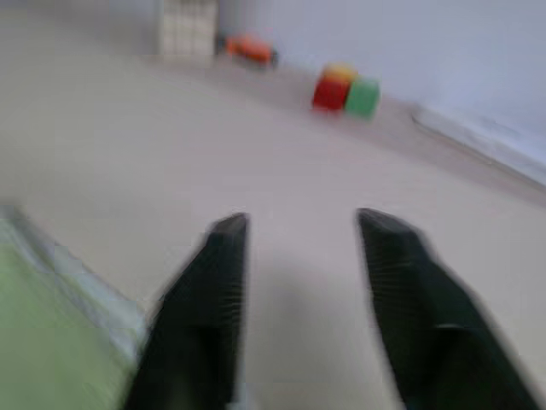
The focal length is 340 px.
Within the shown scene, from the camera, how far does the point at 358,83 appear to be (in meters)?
0.454

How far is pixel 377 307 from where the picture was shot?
84mm

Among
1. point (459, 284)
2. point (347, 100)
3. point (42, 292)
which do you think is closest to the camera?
point (459, 284)

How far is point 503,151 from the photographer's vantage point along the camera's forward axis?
1.364 feet

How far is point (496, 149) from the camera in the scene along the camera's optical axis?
41.9cm

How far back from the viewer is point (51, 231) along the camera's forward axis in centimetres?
20.8

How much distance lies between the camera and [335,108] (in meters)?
0.461

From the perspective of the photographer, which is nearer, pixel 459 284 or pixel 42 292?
pixel 459 284

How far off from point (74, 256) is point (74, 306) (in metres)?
0.035

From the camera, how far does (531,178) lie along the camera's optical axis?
1.278 feet

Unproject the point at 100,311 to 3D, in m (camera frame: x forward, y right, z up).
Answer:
(0.173, -0.087, -0.055)

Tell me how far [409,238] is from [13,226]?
228 mm

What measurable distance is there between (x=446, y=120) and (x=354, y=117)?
0.400ft

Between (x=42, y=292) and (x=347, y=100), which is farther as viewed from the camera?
(x=347, y=100)

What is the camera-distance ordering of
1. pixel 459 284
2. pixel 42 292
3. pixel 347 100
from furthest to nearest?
1. pixel 347 100
2. pixel 42 292
3. pixel 459 284

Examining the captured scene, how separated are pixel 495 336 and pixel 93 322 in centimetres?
17.1

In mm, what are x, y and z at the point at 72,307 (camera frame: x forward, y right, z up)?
(172, -100, -53)

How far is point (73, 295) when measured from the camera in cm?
17.8

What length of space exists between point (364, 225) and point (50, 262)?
0.589 ft

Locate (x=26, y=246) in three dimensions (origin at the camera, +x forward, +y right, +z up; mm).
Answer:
(196, -142, -25)

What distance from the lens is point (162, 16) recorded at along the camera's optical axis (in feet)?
1.599

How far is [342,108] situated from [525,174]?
0.234 meters
